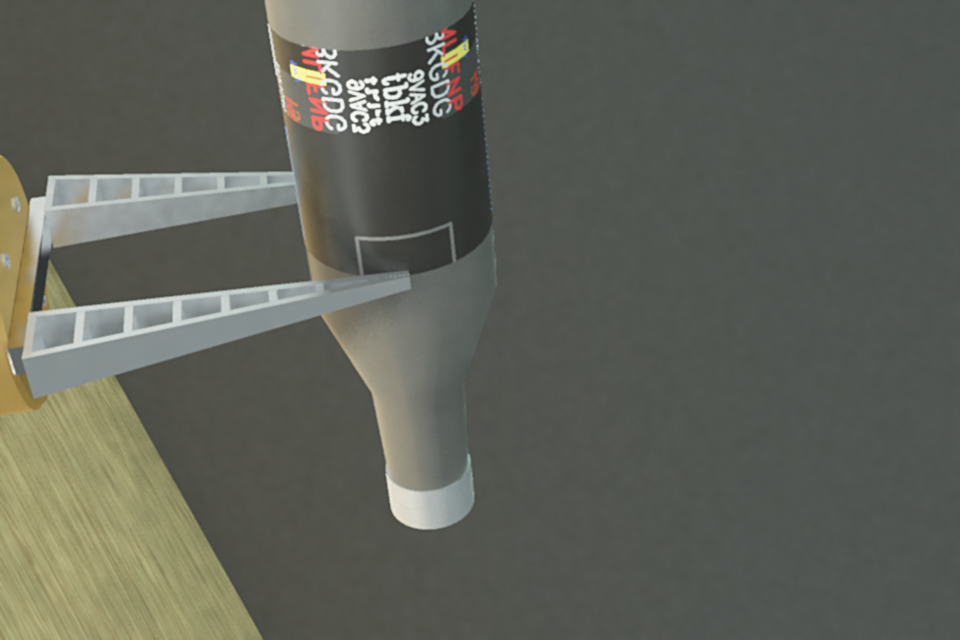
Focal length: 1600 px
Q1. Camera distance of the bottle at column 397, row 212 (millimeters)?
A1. Estimated at 470 millimeters.

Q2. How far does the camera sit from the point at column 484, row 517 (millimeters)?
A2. Its depth is about 1562 millimeters.

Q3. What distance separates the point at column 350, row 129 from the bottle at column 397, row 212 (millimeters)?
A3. Looks like 30 millimeters.

